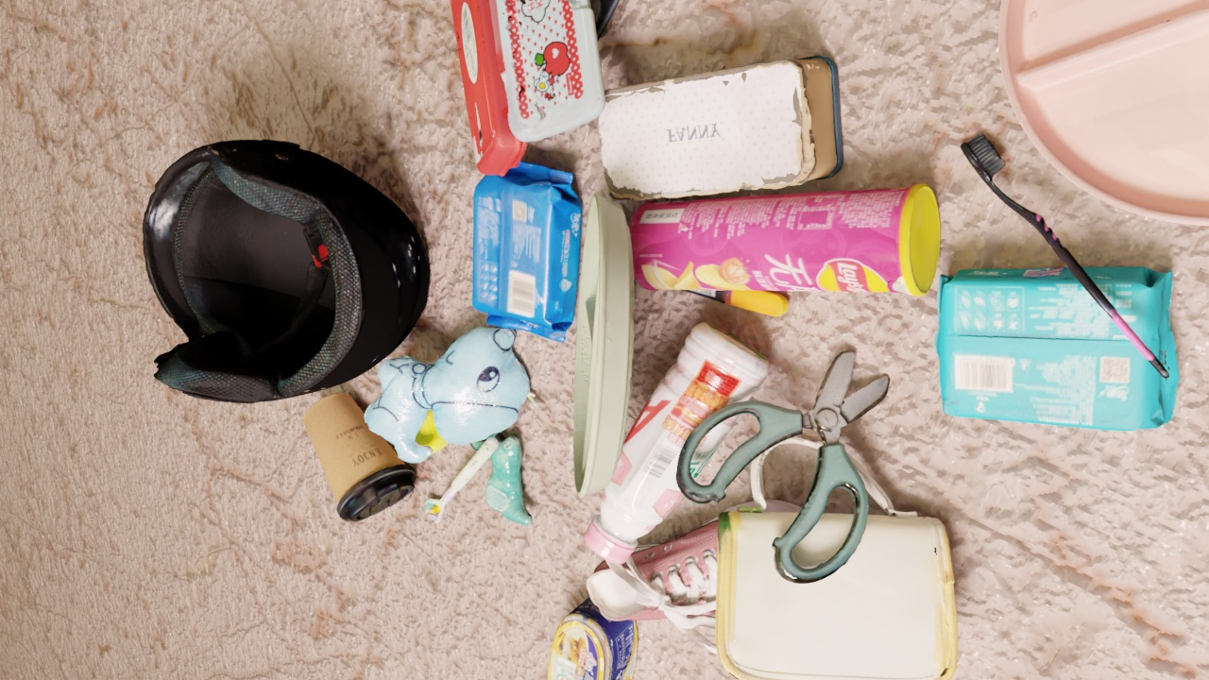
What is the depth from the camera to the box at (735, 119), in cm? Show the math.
Edges: (601, 148), (840, 117)
True size across the line of sight ≈ 17.3 cm
Apparent size = √((840 − 601)² + (148 − 117)²) = 241 px
Focal length ≈ 870 px
Depth = focal length × true size / apparent size = 870 × 17.3 / 241 = 62.5 cm
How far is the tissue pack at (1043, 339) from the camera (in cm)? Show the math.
Edges: (936, 348), (1176, 348)
True size across the line of sight ≈ 14.8 cm
Apparent size = 1176 − 936 = 240 px
Depth = focal length × true size / apparent size = 870 × 14.8 / 240 = 53.6 cm
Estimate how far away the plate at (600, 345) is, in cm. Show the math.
Edges: (610, 197), (598, 491)
True size across the line of sight ≈ 22.5 cm
Apparent size = √((610 − 598)² + (491 − 197)²) = 294 px
Depth = focal length × true size / apparent size = 870 × 22.5 / 294 = 66.6 cm
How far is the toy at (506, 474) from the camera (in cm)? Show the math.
Edges: (512, 434), (525, 525)
True size across the line of sight ≈ 9.3 cm
Apparent size = √((525 − 512)² + (525 − 434)²) = 92 px
Depth = focal length × true size / apparent size = 870 × 9.3 / 92 = 87.9 cm
